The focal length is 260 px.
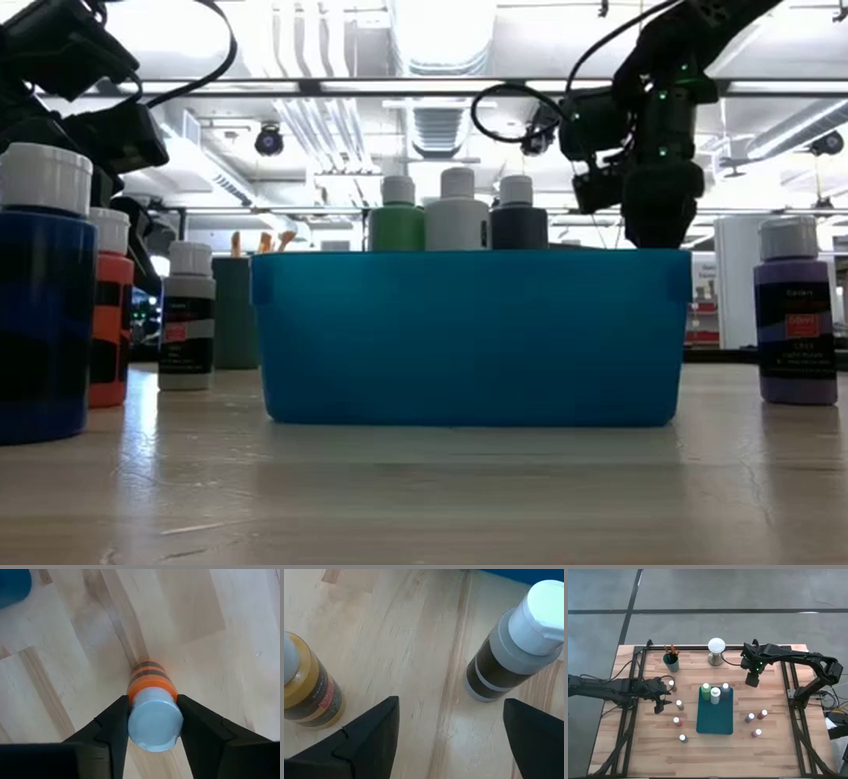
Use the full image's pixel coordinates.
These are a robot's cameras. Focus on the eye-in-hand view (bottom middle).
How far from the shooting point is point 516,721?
94 millimetres

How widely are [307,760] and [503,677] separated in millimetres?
106

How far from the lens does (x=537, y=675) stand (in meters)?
0.199

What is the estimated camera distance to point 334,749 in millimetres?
65

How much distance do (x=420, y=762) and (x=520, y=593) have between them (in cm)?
16.7

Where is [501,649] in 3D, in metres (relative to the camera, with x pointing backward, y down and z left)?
(-0.123, -0.012, -0.038)

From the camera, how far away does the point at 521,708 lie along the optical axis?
0.303 ft

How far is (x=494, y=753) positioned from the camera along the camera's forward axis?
177 mm

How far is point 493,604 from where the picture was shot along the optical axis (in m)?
0.218

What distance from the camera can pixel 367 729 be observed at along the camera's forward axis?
0.250 ft

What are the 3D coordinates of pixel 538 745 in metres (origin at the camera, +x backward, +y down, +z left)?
(-0.080, 0.022, -0.036)

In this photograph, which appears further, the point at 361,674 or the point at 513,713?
the point at 361,674

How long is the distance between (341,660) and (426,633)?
0.068 metres

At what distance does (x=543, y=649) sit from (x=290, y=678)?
0.345 ft

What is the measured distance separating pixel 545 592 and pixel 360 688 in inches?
5.25

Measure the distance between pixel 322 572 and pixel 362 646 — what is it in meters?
0.079

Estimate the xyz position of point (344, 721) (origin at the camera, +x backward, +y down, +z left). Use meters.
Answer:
(-0.176, 0.032, 0.054)

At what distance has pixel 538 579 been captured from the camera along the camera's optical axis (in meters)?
0.217

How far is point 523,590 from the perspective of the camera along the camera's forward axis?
22.6cm

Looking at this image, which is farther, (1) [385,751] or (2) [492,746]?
(2) [492,746]

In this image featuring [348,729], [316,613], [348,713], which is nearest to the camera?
[348,729]

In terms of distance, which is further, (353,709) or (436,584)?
(436,584)

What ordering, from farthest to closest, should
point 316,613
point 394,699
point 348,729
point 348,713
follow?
point 316,613 > point 348,713 > point 394,699 > point 348,729
